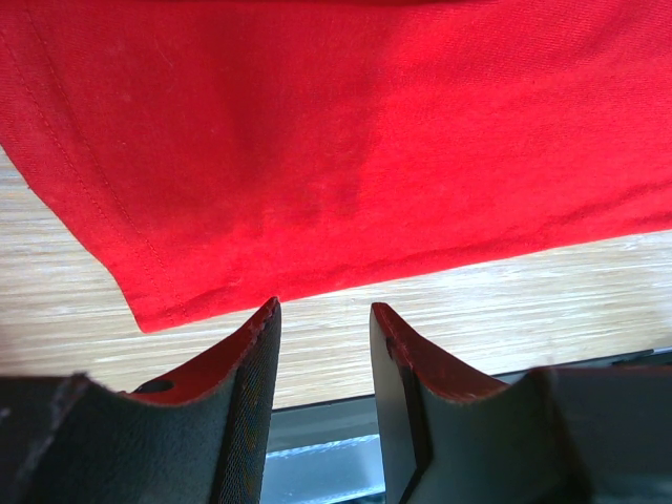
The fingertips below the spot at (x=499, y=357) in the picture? No.
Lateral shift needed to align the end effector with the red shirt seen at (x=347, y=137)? Right 0.7 cm.
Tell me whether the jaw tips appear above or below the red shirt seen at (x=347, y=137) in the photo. Below.
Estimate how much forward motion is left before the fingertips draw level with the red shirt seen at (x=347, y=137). Roughly 3.7 cm.
